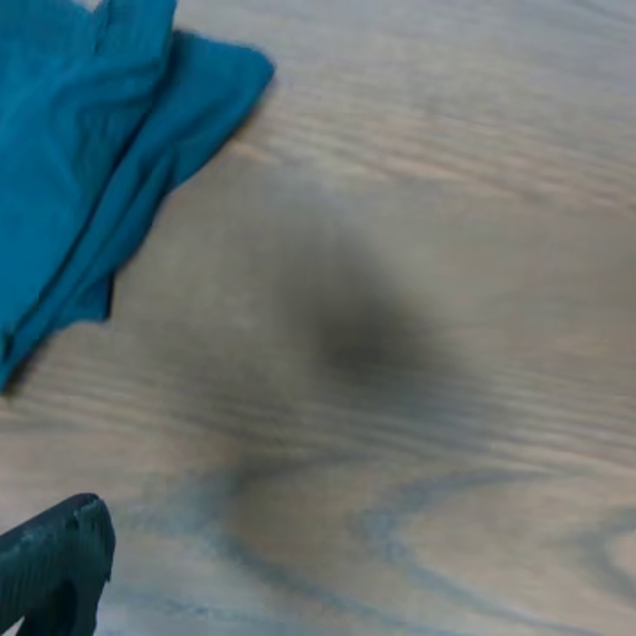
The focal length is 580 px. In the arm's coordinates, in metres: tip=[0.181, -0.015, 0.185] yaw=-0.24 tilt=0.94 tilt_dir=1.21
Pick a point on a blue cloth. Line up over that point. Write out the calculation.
Blue cloth: at (18, 115)
Going straight down, the gripper lands at: (309, 578)
Error right in the picture ≈ -0.164 m
Error up in the picture ≈ 0.207 m
Picture right, in the arm's axes = (cos(yaw), sin(yaw)) = (cos(-0.24), sin(-0.24)) = (0.971, -0.238)
Picture up, in the arm's axes = (-sin(yaw), cos(yaw)) = (0.238, 0.971)
Move = error right × picture right + error up × picture up = -0.164 × (0.971, -0.238) + 0.207 × (0.238, 0.971) = (-0.110, 0.240) m
Goal = tip + move = (0.181, -0.015) + (-0.110, 0.240) = (0.071, 0.225) m
Distance to move = √((-0.110)² + 0.240²) = 0.264 m
Lined up to begin with (within 0.02 m)? 0.264 ≥ 0.02, so no
